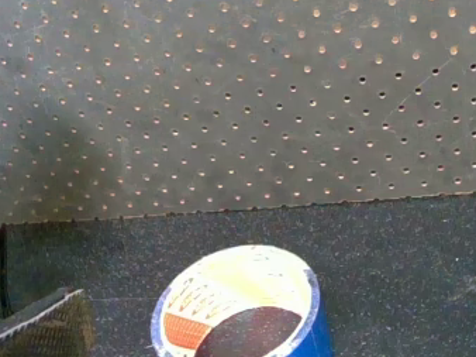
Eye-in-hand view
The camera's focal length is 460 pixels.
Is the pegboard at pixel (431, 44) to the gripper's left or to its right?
right
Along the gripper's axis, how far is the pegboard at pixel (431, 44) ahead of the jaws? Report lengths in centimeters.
23.9
